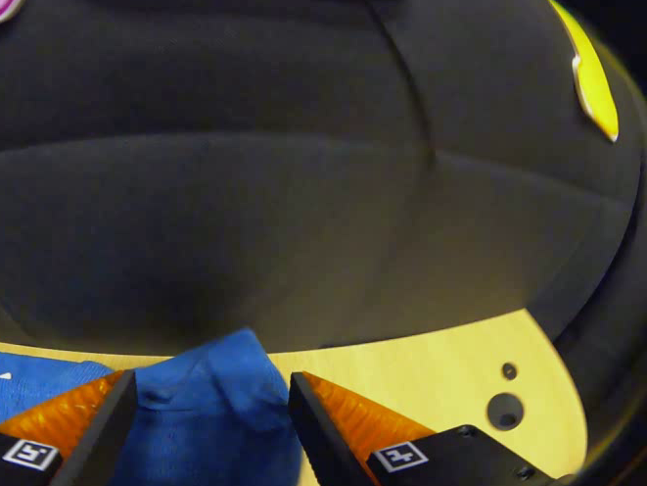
the point at (115, 360) depth beyond the point at (222, 258)	5.0 cm
the point at (6, 394) camera distance	14.7 cm
the point at (234, 471) depth (from camera)	17.1 cm
distant one of the point at (296, 297), the point at (272, 161)	the point at (296, 297)
lens-to-point at (441, 120) distance	16.2 cm
